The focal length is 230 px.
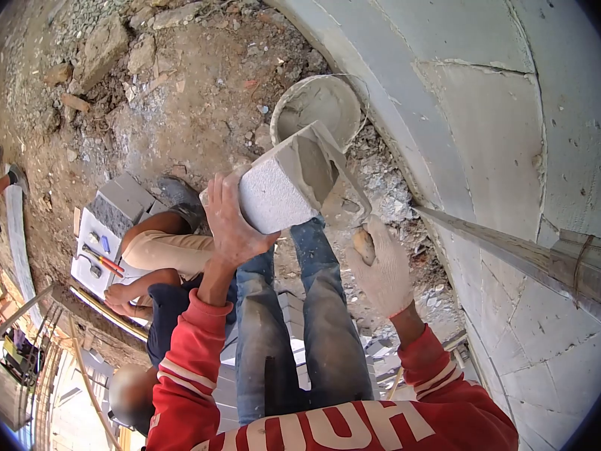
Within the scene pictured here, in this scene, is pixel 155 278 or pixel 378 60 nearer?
pixel 378 60

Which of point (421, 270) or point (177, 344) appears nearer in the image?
point (177, 344)

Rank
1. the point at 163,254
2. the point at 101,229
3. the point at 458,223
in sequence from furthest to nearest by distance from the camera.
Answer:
the point at 101,229 → the point at 163,254 → the point at 458,223

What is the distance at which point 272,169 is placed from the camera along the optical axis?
28.2 cm

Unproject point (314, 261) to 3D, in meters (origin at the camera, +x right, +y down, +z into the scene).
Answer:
(0.041, 0.107, 0.691)

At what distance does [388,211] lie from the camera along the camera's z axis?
40.98 inches

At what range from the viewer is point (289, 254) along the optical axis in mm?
1183

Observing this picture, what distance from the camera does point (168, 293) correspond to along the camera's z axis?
1.756 feet

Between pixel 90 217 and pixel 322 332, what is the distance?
85.3cm

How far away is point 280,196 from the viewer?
11.99 inches

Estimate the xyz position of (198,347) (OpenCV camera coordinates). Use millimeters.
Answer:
(-152, 187, 290)

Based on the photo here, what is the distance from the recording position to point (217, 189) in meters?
0.317

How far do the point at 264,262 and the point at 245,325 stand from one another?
220 mm

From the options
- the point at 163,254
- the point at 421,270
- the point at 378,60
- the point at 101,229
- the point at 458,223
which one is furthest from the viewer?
the point at 421,270

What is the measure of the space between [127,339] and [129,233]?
6.577 feet

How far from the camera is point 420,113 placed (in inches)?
14.83

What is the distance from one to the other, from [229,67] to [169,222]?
1.843 ft

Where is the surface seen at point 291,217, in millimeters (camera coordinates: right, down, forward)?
(-13, -11, 320)

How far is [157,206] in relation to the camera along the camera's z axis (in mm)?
888

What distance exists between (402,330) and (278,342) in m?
0.332

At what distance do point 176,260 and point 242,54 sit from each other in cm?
70.5

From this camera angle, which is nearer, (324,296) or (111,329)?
(324,296)

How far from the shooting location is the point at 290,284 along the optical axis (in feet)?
4.264
